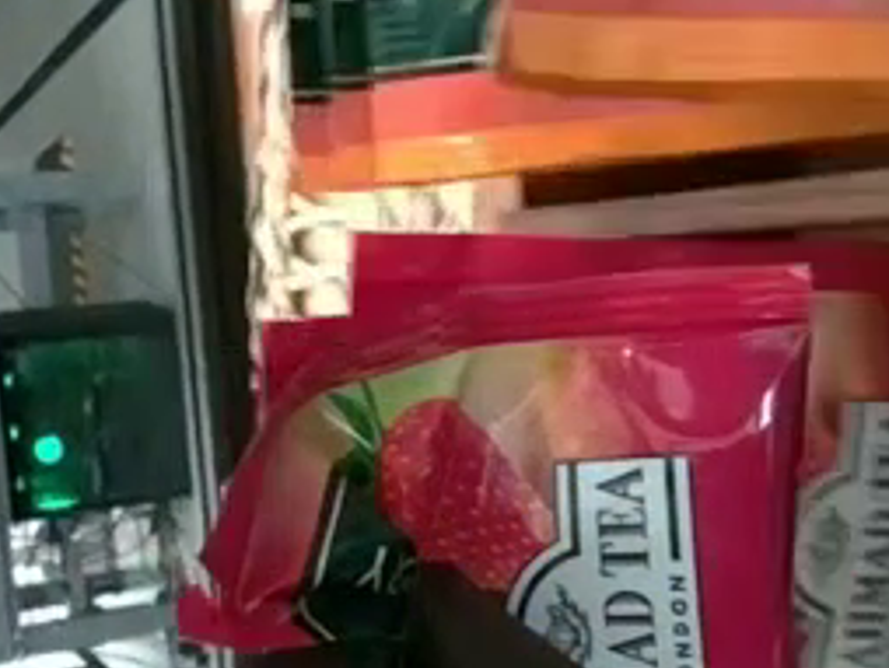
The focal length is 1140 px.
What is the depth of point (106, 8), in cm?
282.5
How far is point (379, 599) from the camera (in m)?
0.097
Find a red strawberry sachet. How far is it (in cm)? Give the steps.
Location: (519, 431)
Opposite edges: (215, 525), (789, 529)
Span in pixels = √((789 − 215)² + (529 − 525)²) = 574 px
Physical span ≈ 5.3 cm
Distance from the camera = focal length × physical span ÷ span in pixels = 1140 × 5.3 ÷ 574 = 10.5 cm
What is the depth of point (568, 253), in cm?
11.2
